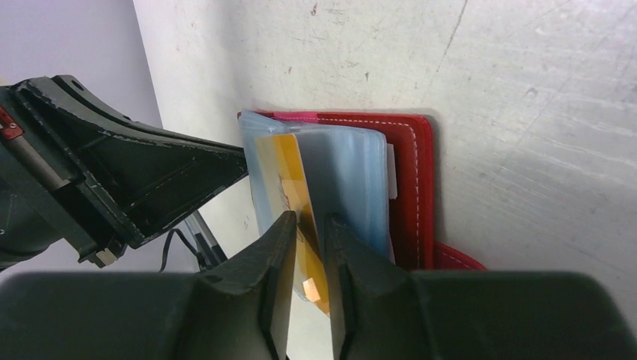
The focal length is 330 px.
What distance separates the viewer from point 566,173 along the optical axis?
0.071 m

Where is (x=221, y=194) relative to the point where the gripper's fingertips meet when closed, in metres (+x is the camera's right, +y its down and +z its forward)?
(-0.097, -0.002, 0.196)

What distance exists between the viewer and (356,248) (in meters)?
0.098

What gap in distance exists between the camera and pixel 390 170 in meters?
0.108

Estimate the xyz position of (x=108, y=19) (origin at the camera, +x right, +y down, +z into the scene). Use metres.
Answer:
(-0.323, -0.249, 0.502)

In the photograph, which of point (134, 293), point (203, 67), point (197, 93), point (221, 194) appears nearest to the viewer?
point (134, 293)

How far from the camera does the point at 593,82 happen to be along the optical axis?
0.062 meters

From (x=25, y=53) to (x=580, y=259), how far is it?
653 mm

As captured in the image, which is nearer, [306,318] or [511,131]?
[511,131]

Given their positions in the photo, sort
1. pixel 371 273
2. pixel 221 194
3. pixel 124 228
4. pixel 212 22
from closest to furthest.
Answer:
1. pixel 371 273
2. pixel 124 228
3. pixel 212 22
4. pixel 221 194

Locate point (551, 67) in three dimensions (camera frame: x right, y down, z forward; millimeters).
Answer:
(49, -23, 67)

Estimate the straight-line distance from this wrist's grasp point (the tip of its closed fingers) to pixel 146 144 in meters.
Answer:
0.101

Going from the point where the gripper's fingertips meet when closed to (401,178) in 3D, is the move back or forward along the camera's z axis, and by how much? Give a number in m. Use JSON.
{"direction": "back", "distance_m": 0.043}

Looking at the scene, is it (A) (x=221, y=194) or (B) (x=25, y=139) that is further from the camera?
(A) (x=221, y=194)

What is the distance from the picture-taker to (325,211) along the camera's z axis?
0.140 m

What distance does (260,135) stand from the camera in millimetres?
172

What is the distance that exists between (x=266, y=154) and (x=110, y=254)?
0.099m

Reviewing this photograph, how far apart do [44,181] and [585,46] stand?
209 mm

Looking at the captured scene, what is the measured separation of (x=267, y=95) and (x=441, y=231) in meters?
0.123

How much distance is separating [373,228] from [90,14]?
1.918ft

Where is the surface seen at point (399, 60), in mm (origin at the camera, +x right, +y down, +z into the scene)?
(26, -37, 100)

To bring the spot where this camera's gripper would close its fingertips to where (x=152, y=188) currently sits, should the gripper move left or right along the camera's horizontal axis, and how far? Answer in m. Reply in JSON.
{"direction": "left", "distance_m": 0.090}

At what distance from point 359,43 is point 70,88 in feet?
0.546

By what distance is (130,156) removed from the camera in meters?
0.175

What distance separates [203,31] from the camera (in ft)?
0.810

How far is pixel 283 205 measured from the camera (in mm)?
159

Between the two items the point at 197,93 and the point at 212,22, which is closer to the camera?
the point at 212,22
